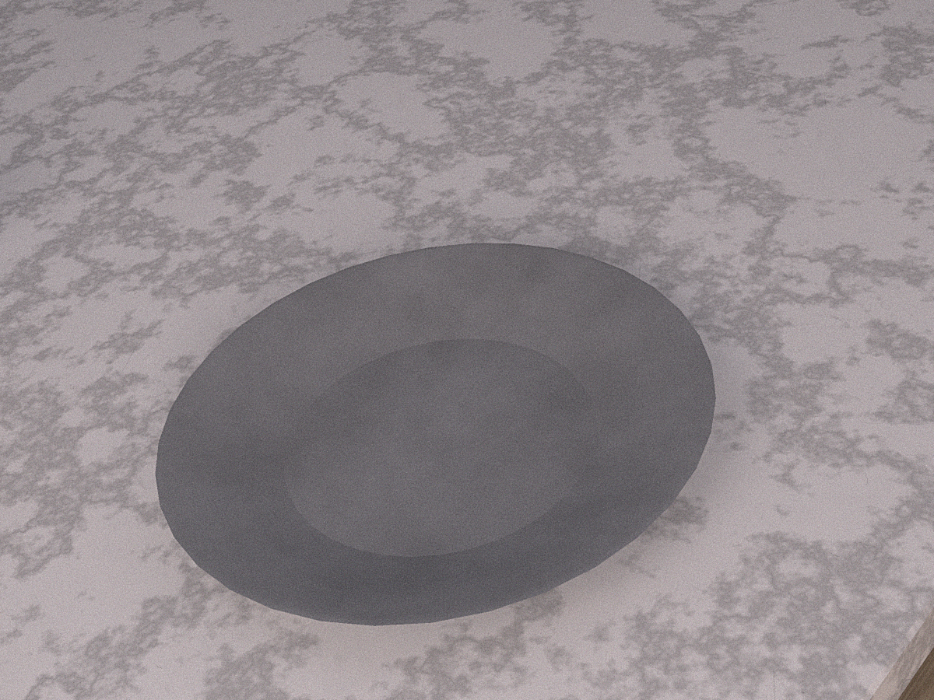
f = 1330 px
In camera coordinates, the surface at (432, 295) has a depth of 67cm.
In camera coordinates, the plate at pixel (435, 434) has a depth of 60cm.
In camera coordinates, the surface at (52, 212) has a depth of 82cm.
